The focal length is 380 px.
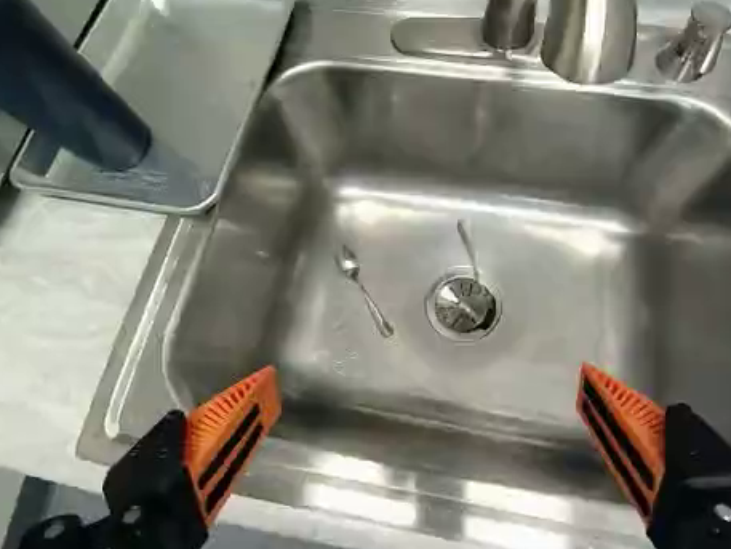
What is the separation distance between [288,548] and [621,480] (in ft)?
3.796

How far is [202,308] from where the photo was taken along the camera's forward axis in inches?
16.16

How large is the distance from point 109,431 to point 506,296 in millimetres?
469

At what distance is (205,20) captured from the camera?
1.679 ft

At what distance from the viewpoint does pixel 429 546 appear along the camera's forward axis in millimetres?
278

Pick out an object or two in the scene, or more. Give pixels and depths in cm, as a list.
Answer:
- shallow rectangular metal tray [205,47]: 49.5 cm
- small metal spoon [365,288]: 57.7 cm
- stainless-steel sink [554,309]: 51.0 cm
- drain [463,304]: 54.6 cm

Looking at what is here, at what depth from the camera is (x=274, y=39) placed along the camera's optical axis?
1.565 ft

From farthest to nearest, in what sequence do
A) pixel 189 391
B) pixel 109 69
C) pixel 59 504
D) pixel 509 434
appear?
pixel 59 504
pixel 109 69
pixel 509 434
pixel 189 391

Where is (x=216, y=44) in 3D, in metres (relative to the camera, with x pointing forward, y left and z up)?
(0.494, 0.174, 0.273)

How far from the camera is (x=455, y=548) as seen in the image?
0.901 feet

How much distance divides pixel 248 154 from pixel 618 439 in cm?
43.0

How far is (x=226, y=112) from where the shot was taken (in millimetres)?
453

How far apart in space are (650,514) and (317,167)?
535 millimetres

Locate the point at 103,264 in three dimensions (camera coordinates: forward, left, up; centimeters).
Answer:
(41.4, 25.2, 0.8)

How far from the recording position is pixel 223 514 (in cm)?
31.5

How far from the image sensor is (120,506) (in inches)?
4.34

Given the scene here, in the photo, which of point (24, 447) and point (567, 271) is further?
point (567, 271)

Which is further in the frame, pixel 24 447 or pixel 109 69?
pixel 109 69
